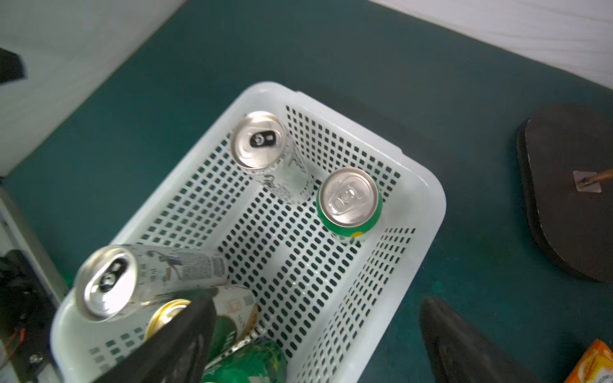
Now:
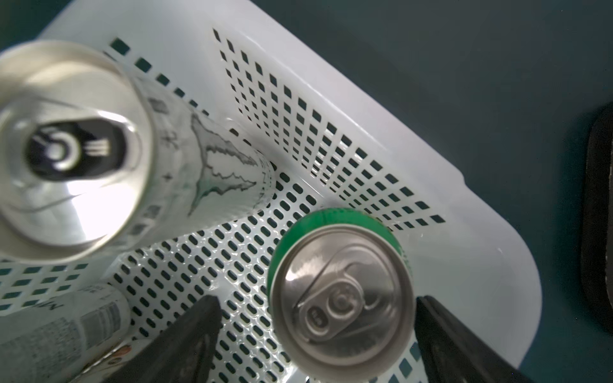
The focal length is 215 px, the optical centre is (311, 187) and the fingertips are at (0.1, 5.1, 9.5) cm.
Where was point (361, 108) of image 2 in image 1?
[352, 130]
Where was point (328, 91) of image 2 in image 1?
[338, 123]
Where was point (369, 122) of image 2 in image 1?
[356, 135]
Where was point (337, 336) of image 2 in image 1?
[347, 211]
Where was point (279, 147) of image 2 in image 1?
[315, 164]
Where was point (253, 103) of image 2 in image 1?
[301, 138]
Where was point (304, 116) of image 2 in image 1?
[328, 137]
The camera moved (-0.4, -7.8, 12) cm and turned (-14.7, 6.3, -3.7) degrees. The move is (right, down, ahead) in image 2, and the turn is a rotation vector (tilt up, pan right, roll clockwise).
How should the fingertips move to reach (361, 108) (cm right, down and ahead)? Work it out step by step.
Match in image 1: (352, 130)
Lens distortion: small, but non-square pixels can throw off triangulation
Depth: about 10.6 cm
Right of the camera: about 2.4 cm
Down from the camera: about -3.6 cm
From the fingertips = (right, down, depth) - fingertips = (2.4, -3.6, 10.6) - (0.1, 5.1, 9.5) = (2.3, -8.7, 1.1) cm
Between the fingers? no
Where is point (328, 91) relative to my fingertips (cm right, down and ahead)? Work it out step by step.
Match in image 1: (338, 123)
Lens distortion: small, but non-square pixels can throw off triangulation
Depth: about 10.7 cm
Right of the camera: about 0.8 cm
Down from the camera: about -4.5 cm
From the fingertips = (right, down, depth) - fingertips = (0.8, -4.5, 10.7) - (0.1, 5.1, 9.5) = (0.7, -9.6, 1.2) cm
Between the fingers? no
